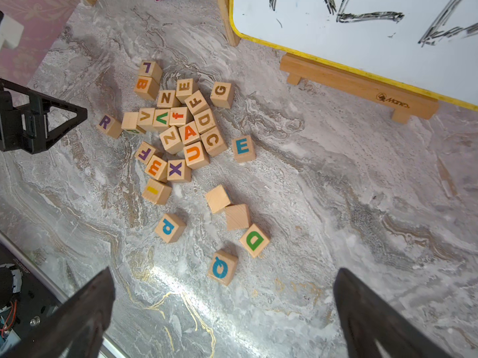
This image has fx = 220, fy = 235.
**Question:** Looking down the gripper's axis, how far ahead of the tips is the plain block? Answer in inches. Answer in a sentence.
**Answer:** Along where the gripper points, the separation between its tips and the plain block is 6.9 inches.

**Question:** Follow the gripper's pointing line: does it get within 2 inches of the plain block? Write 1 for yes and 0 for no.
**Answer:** 0

